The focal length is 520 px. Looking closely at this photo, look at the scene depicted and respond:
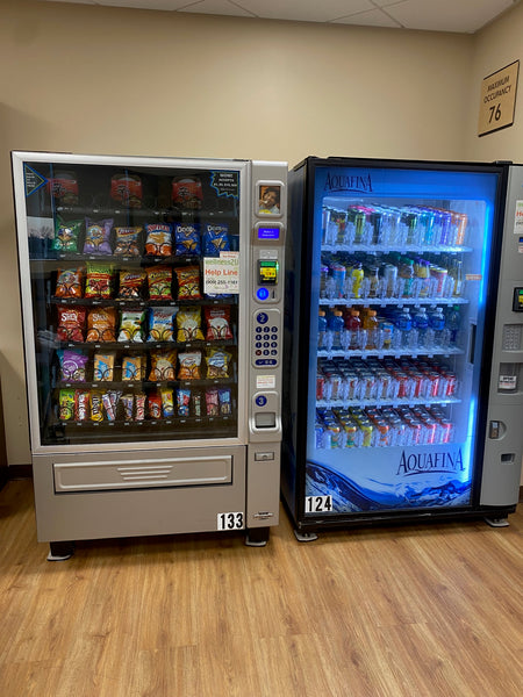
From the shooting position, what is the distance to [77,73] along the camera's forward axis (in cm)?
304

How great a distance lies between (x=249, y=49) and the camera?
3.13m

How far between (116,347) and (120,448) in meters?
0.50

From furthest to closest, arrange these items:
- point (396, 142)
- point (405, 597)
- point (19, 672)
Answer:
1. point (396, 142)
2. point (405, 597)
3. point (19, 672)

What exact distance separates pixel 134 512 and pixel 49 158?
5.65ft

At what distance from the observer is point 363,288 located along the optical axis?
9.09ft

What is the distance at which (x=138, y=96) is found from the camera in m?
3.11

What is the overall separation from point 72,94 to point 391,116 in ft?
6.51

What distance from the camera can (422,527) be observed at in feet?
9.87

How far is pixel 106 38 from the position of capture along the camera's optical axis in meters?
3.02

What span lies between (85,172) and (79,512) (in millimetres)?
1666

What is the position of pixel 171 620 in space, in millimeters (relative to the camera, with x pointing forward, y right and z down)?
(2223, -388, 1175)

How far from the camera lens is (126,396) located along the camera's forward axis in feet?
8.84

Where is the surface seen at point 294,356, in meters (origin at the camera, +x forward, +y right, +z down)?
(2.79, 0.18, 0.04)

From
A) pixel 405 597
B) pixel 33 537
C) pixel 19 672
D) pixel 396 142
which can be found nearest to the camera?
pixel 19 672

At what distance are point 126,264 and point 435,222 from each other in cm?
166

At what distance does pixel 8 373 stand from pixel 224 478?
1.68 m

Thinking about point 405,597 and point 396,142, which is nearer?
point 405,597

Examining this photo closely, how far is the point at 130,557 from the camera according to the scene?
2672mm

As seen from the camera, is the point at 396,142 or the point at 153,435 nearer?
the point at 153,435

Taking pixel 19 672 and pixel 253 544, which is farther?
pixel 253 544

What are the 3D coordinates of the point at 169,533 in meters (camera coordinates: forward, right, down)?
(2.64, -0.47, 0.95)

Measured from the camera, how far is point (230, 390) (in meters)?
2.75
